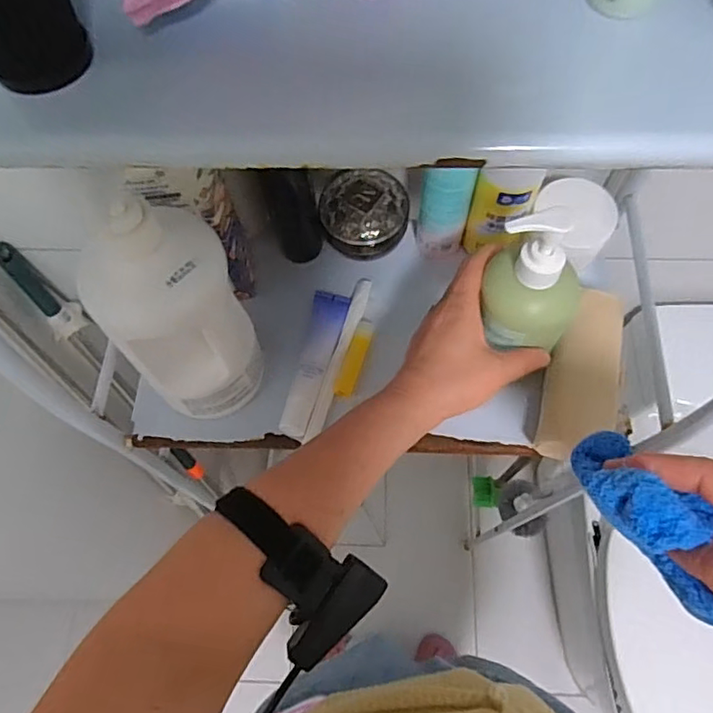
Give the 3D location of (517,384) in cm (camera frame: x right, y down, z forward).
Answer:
(14.1, 2.4, 49.4)

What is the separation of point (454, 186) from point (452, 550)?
40.17 inches

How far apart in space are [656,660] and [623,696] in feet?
0.236

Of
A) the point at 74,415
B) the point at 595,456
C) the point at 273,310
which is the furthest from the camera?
the point at 273,310

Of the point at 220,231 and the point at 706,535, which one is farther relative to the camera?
the point at 220,231

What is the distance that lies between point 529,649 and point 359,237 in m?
1.081

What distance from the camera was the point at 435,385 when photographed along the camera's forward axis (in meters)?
0.378

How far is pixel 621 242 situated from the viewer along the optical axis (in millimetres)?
543

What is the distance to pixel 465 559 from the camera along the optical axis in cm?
127.6

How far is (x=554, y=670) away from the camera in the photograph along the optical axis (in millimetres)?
1193

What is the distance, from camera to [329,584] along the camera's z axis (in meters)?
0.346

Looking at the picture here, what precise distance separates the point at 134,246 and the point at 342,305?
0.794ft

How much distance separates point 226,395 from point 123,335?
111mm

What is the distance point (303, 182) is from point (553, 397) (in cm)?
26.7

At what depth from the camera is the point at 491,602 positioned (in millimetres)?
1251

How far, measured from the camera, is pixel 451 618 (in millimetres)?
1258

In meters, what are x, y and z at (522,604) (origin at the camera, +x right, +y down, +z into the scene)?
(0.365, 0.544, 1.240)

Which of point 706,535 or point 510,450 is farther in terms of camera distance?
point 510,450

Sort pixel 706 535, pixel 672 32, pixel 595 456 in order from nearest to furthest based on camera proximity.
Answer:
pixel 672 32, pixel 706 535, pixel 595 456

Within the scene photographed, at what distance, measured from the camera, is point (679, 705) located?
77.4cm

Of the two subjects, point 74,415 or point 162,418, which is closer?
point 74,415

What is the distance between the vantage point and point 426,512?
1302 millimetres

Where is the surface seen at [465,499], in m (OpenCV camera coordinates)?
(0.249, 0.327, 1.289)
